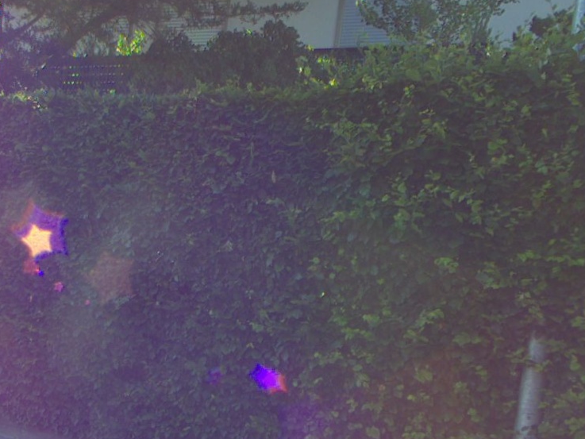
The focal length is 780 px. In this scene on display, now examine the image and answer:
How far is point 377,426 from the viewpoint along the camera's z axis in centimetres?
538

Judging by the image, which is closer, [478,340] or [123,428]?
[478,340]

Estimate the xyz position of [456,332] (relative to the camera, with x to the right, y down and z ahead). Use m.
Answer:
(1.00, 0.70, 5.26)

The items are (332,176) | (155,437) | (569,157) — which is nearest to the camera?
(569,157)

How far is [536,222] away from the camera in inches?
203

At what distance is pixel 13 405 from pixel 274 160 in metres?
3.00

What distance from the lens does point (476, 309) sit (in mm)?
5204

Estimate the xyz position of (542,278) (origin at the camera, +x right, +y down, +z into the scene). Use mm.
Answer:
(1445, 356, 5119)

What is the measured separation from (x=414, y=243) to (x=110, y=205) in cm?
228

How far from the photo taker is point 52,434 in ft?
20.4

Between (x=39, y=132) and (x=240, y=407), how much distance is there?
267cm

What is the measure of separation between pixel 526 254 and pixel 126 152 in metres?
2.86

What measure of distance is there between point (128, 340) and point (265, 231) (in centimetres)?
139

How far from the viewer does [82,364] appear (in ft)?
19.9

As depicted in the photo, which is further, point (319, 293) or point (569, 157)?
point (319, 293)

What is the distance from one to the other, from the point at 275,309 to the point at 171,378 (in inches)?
38.8

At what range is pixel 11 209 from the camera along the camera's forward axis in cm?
626

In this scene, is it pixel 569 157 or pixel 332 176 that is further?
pixel 332 176

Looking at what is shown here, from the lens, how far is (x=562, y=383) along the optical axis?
200 inches

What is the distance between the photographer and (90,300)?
6012 mm

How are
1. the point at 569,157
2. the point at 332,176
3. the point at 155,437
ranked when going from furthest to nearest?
the point at 155,437 > the point at 332,176 > the point at 569,157

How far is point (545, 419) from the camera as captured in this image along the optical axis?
5064mm

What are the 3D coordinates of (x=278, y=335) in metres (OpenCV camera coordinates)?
(-0.10, 0.78, 5.60)
